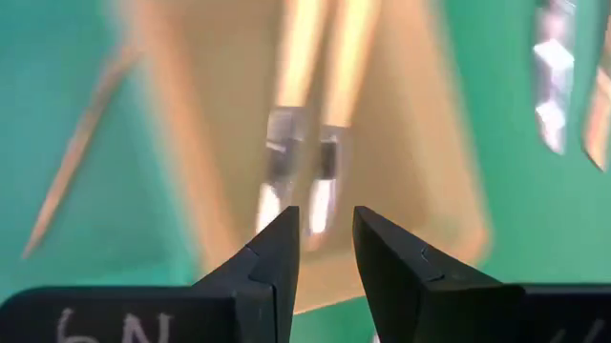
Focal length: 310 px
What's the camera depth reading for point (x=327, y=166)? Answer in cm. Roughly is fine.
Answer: 26
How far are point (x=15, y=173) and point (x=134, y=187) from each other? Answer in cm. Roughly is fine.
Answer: 9
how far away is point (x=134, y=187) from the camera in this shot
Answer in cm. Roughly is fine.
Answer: 25
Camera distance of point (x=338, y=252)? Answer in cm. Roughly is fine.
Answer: 26
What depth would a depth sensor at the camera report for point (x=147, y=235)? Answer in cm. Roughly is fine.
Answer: 25
